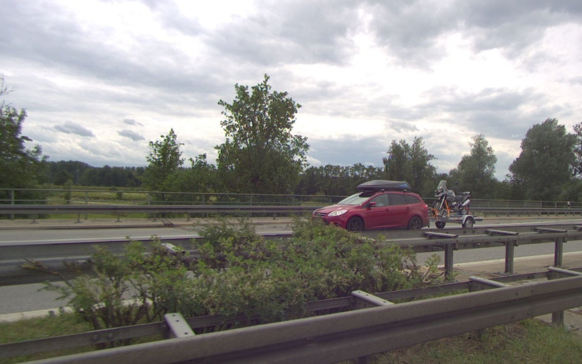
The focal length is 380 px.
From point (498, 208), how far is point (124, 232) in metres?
24.1

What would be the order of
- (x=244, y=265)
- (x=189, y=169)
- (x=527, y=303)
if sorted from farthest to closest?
(x=189, y=169)
(x=527, y=303)
(x=244, y=265)

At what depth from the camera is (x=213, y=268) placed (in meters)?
3.02

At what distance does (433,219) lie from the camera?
13.8 m

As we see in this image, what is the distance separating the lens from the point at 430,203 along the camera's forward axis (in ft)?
45.3

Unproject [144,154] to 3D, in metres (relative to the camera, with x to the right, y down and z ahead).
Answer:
(-19.69, -3.59, 53.24)

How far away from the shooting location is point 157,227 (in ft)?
45.2

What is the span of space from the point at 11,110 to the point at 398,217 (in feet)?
101

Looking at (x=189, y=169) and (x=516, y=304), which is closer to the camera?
(x=516, y=304)

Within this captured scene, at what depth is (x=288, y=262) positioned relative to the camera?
3.06m

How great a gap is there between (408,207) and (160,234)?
810 centimetres

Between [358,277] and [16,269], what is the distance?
8.43ft

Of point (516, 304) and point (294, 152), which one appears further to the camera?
point (294, 152)

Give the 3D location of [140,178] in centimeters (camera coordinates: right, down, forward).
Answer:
(-1954, -46, 5141)

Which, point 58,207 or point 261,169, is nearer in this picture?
point 58,207

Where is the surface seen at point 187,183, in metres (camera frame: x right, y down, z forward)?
(-9.51, 0.15, 36.22)

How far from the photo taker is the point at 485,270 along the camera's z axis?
19.0ft

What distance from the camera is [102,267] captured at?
2.73 meters

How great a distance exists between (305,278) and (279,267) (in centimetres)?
34

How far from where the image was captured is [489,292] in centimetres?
286

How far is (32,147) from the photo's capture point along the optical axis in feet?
98.6

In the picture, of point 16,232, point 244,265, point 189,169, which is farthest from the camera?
point 189,169

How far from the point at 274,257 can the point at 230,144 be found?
37061mm
